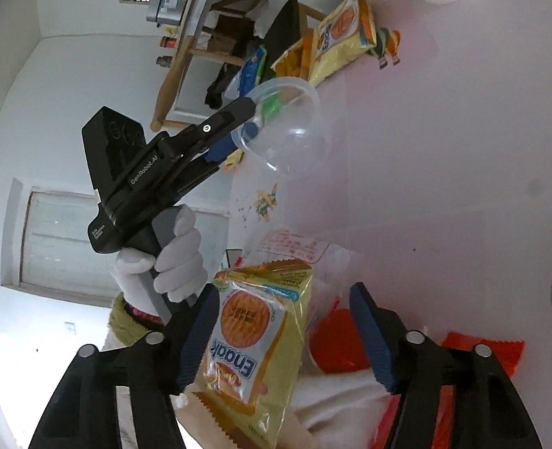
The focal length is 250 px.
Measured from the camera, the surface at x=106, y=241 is 171 mm away.
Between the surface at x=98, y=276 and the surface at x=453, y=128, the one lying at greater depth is the surface at x=98, y=276.
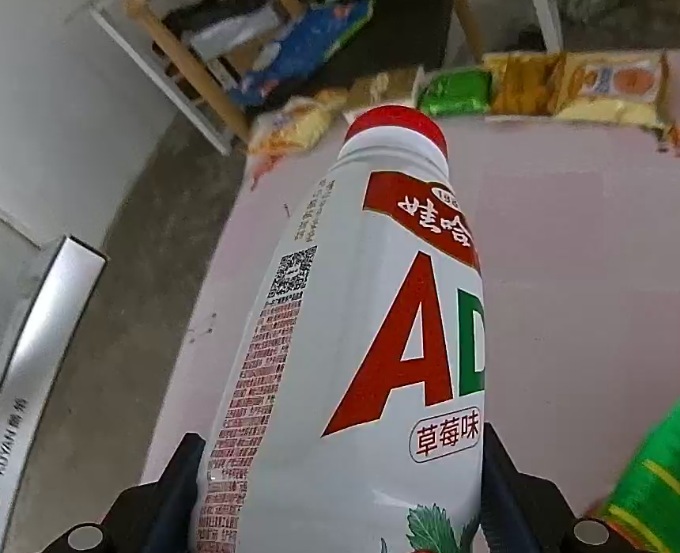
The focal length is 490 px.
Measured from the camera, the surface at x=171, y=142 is 1939 mm away.
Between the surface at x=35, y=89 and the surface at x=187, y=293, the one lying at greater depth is the surface at x=35, y=89.
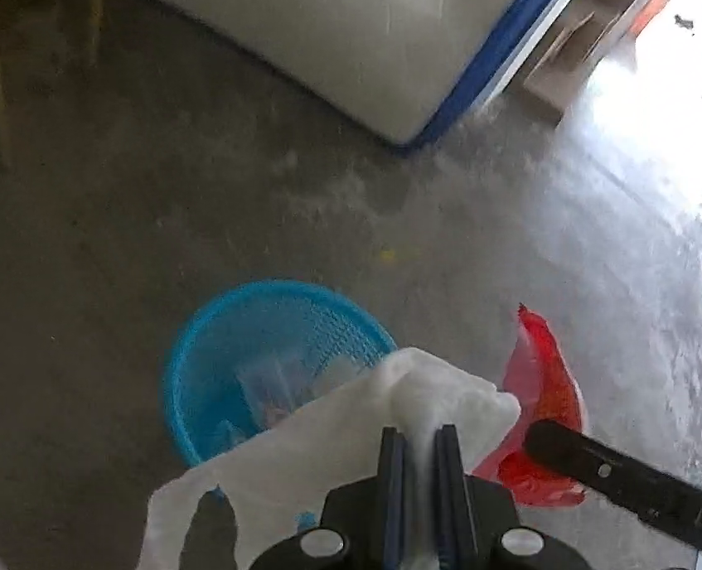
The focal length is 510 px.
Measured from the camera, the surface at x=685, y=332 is 1104 mm away.
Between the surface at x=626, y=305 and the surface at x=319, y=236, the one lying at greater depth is the surface at x=626, y=305.
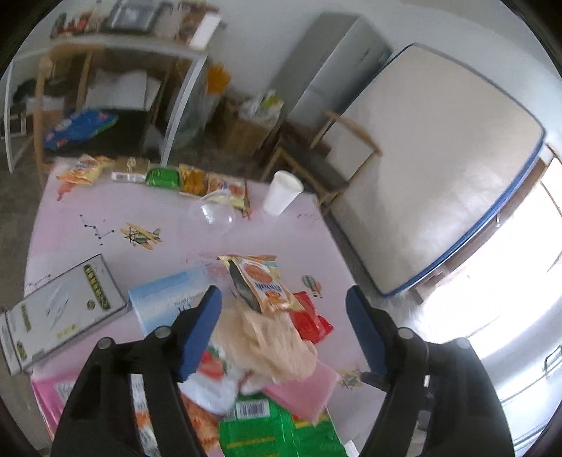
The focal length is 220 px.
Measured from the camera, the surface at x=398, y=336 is 75 mm away.
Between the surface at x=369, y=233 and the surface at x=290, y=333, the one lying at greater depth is the surface at x=369, y=233.
